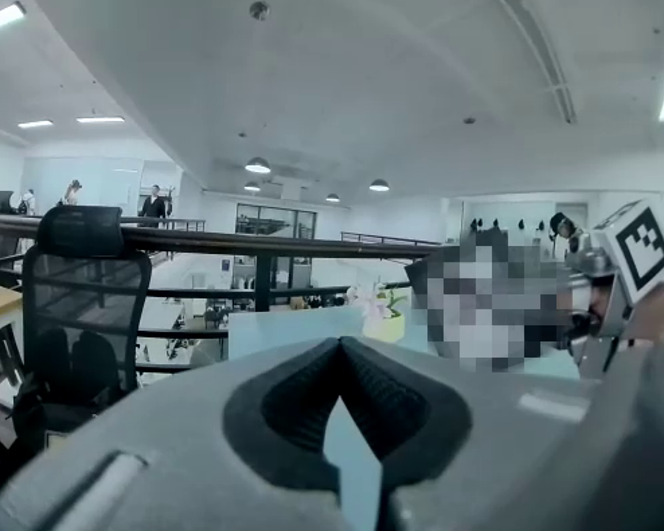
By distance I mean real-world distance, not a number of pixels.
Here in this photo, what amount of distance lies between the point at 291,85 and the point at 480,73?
8.254ft

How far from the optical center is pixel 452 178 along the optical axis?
3.496m

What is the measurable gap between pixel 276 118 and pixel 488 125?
352.1 cm

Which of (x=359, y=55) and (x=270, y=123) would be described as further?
(x=270, y=123)

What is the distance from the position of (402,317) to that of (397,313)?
0.065 feet

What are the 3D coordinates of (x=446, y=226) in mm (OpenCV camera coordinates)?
(2800, -901, 4428)

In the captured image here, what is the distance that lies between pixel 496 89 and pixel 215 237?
3.154 meters

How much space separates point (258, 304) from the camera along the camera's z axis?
79.4 centimetres

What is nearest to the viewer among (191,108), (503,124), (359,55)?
(359,55)

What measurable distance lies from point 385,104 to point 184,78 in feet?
9.286

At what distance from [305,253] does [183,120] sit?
10.895ft

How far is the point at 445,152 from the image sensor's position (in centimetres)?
296.4

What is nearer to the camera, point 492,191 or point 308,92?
point 308,92

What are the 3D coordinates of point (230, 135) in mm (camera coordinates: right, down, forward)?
(-2126, -2616, 3392)

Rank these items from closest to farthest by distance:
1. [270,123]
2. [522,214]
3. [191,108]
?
[191,108] < [270,123] < [522,214]

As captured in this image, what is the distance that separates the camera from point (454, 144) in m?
2.688

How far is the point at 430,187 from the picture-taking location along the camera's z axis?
411.3cm

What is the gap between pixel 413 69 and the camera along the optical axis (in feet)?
5.401

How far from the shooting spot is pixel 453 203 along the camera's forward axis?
445.2 centimetres

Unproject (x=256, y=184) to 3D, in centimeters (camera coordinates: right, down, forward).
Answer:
(-225.3, -232.4, 543.5)

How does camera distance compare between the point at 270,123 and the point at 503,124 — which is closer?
the point at 503,124

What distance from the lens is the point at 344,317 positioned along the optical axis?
70.5cm

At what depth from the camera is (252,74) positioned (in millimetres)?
1971
